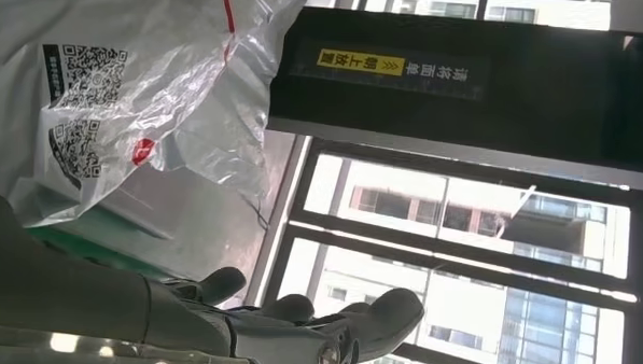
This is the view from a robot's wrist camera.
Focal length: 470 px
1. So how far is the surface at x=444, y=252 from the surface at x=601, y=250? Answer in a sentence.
Measured in 3D, the distance from the surface at x=444, y=252 to the surface at x=601, y=250 is 90.2 cm.
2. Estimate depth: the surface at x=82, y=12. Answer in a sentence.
The distance from the camera to the surface at x=82, y=12 is 21.9 cm.
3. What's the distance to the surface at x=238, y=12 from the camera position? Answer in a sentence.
From where the picture was taken, the surface at x=238, y=12 is about 28.7 cm away.
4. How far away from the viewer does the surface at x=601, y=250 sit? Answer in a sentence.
The distance between the camera and the surface at x=601, y=250 comes out to 283.1 cm.
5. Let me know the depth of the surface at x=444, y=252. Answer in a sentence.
From the viewpoint of this photo, the surface at x=444, y=252 is 309.8 cm away.
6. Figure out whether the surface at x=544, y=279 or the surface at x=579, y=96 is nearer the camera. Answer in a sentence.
Of the surface at x=579, y=96 and the surface at x=544, y=279, the camera is closer to the surface at x=579, y=96.
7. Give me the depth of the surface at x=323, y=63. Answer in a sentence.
The distance from the camera to the surface at x=323, y=63 is 50.5 cm.
